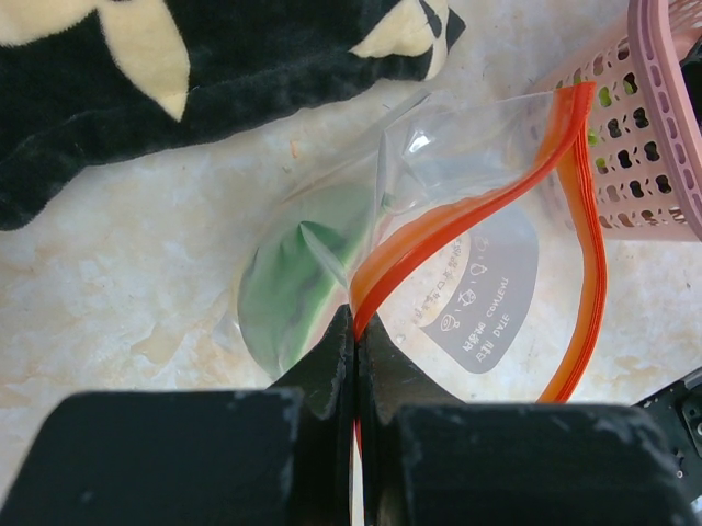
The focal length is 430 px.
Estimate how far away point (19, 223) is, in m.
0.265
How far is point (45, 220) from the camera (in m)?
0.326
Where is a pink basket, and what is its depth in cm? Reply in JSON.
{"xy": [644, 130], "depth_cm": 26.1}
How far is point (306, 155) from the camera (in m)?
0.366
